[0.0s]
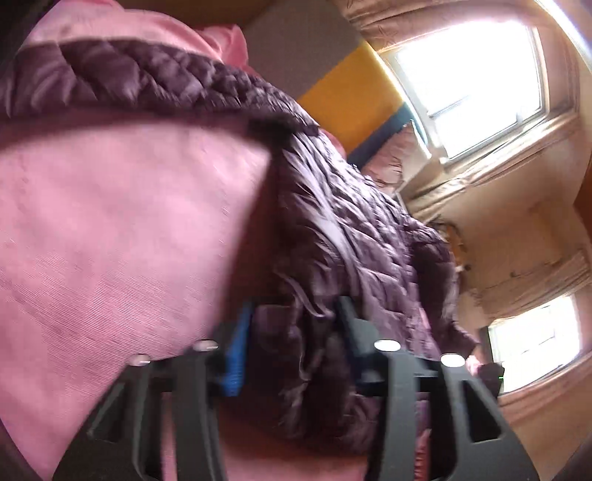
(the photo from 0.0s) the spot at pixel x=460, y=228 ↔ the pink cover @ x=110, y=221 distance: 297.1 cm.
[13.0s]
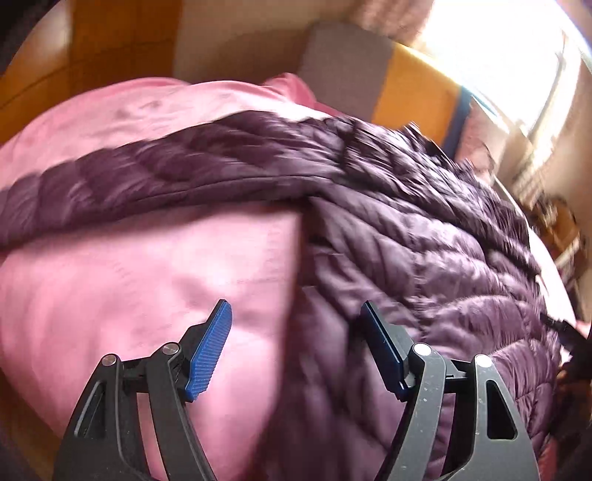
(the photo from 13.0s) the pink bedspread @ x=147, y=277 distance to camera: 12.2 cm.
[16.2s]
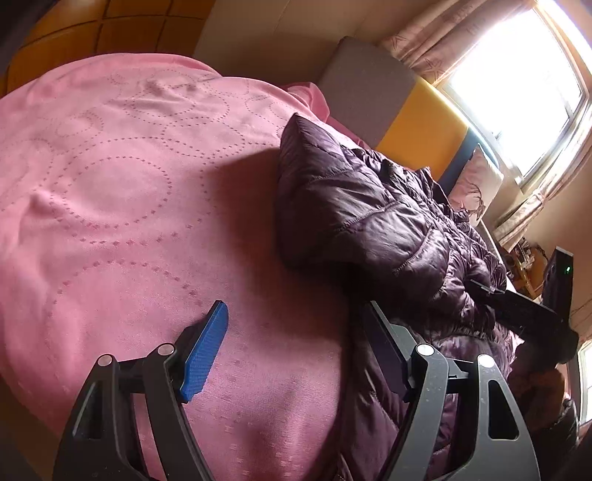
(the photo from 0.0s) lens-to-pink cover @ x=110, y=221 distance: 7.6 cm.
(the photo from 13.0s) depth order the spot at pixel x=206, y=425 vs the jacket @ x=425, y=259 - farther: The jacket @ x=425, y=259.
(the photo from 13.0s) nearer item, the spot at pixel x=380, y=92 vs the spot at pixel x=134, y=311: The spot at pixel x=134, y=311.
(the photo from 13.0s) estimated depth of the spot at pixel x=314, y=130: 24.7 cm.
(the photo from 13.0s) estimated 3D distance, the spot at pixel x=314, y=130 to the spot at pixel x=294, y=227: 14.2 cm.
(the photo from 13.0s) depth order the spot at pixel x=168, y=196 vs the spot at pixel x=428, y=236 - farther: The spot at pixel x=428, y=236.
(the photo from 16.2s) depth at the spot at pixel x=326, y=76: 75.7 cm.
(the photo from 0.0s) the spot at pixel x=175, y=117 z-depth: 12.9 cm.
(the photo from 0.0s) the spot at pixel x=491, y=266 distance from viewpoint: 238.1 cm.
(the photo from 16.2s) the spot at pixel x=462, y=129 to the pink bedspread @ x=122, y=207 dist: 128.5 cm.
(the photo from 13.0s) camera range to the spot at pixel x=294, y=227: 17.8 cm.
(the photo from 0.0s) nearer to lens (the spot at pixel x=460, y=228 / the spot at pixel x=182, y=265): The spot at pixel x=182, y=265.
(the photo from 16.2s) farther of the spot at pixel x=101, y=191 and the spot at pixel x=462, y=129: The spot at pixel x=462, y=129.
